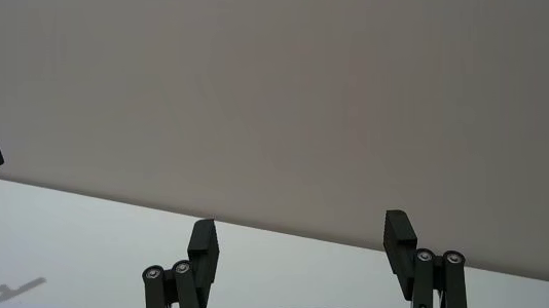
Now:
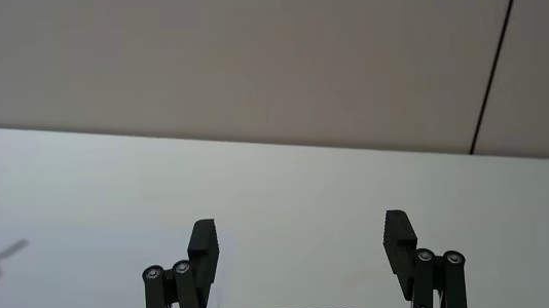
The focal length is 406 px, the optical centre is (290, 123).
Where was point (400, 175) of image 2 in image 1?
[483, 303]
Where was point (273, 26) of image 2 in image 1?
[348, 124]
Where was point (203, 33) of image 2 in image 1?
[273, 124]
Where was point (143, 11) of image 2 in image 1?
[216, 99]
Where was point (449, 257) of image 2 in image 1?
on the gripper
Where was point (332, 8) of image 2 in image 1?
[414, 111]
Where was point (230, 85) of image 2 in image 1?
[297, 179]
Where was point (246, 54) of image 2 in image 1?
[316, 150]
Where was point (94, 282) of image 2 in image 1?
out of view
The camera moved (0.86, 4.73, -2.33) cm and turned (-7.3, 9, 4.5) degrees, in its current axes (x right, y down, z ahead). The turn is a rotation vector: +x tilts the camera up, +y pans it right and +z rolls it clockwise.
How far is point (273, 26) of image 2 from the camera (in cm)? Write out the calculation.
Match in image 1: (348, 124)
Lens distortion: small
Without the rotation = (348, 124) rotated by (7.3, -9, -4.5) degrees = (282, 70)
Parallax in y = 70 − 26 = 44 px
Pixels from centre = 70 − 123 = -53 px
Depth = (focal length × move down − pixels from centre × move ahead) ÷ parallax = (406 × 4.73 − (-53) × (-2.33)) ÷ 44 = (1920.38 − 123.49) ÷ 44 = 1796.89 ÷ 44 = 40.8 cm
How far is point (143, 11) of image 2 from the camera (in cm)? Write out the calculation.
Match in image 1: (216, 99)
Lens distortion: small
Without the rotation = (216, 99) rotated by (7.3, -9, -4.5) degrees = (142, 53)
Parallax in y = 53 − 11 = 42 px
Pixels from centre = 53 − 123 = -70 px
Depth = (focal length × move down − pixels from centre × move ahead) ÷ parallax = (406 × 4.73 − (-70) × (-2.33)) ÷ 42 = (1920.38 − 163.1) ÷ 42 = 1757.28 ÷ 42 = 41.8 cm
